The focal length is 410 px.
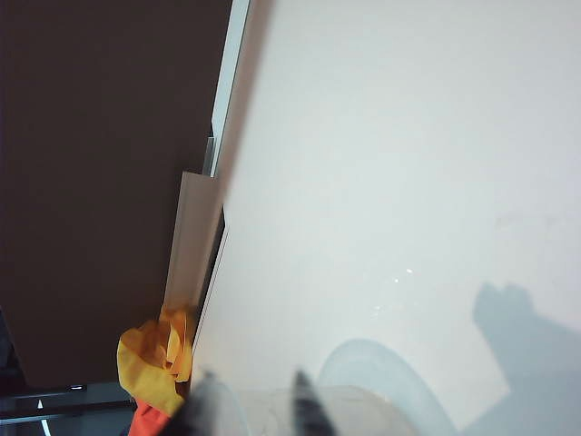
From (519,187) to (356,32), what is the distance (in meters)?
0.14

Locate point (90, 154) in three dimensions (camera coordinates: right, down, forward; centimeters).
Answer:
(-28.2, -8.5, 56.9)

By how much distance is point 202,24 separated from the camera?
0.47 meters

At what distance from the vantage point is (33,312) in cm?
79.1

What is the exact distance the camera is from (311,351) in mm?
261

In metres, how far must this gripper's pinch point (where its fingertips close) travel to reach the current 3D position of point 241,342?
0.35

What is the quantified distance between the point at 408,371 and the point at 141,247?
63.8 cm

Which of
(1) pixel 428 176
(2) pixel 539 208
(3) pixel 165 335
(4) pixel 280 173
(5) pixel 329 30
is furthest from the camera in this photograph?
(3) pixel 165 335

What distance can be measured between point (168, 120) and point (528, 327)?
52.4 cm

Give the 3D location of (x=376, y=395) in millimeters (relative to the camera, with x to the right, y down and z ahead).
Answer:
(37, 81, 189)

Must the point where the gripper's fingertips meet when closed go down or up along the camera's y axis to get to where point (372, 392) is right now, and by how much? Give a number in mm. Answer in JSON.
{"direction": "down", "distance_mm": 45}

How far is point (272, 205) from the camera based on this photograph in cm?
35.4

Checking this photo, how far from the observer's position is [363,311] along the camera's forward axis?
20.4 cm

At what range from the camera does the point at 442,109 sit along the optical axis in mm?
157

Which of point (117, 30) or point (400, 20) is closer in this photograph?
point (400, 20)

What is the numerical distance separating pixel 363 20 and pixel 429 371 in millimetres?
175

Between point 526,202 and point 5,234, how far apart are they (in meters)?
0.73

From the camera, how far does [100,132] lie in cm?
54.8

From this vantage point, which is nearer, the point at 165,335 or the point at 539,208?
the point at 539,208

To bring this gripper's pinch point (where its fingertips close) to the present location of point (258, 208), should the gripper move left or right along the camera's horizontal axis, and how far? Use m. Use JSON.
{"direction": "left", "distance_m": 0.027}

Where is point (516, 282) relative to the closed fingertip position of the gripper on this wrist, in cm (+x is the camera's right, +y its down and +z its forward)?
(7.4, -1.8, 2.7)

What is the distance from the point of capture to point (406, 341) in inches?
6.74

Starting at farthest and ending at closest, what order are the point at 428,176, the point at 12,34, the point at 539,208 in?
the point at 12,34 → the point at 428,176 → the point at 539,208

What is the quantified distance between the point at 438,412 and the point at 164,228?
618 millimetres

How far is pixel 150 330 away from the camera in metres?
0.85

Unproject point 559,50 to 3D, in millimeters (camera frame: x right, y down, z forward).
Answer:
(73, -46, 114)

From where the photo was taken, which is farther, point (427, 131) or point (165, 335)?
point (165, 335)
